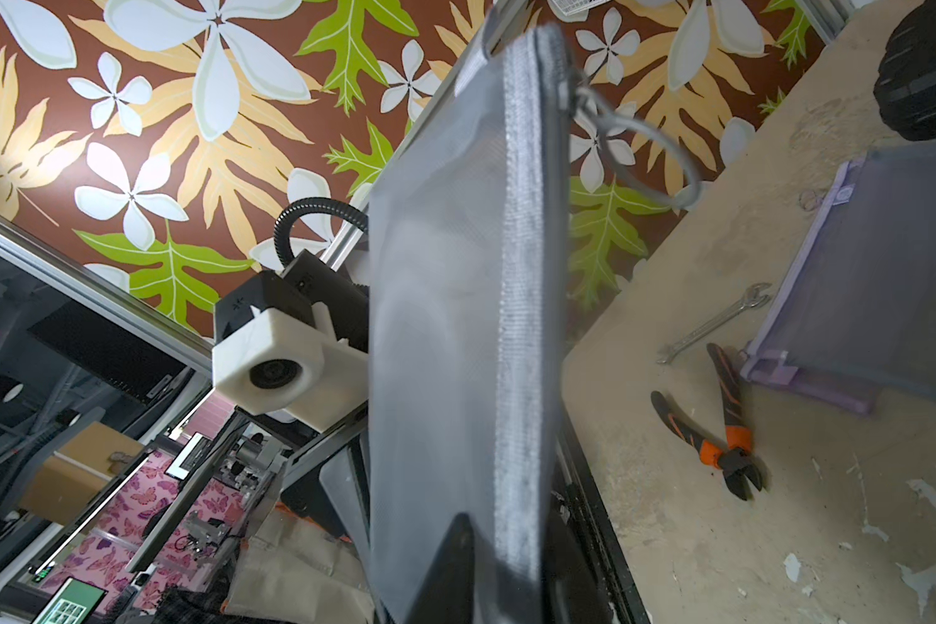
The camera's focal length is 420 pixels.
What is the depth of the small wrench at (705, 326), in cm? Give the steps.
True size ≈ 13.8 cm
Edge pixels: (658, 356), (761, 292)
Size in the image = √((761 - 658)² + (356 - 292)²) = 121 px
Distance from the camera = focal length × true size / size in the image = 420 × 13.8 / 121 = 47.9 cm
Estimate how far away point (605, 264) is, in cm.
75.6
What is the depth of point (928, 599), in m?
0.247
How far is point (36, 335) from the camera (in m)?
0.700
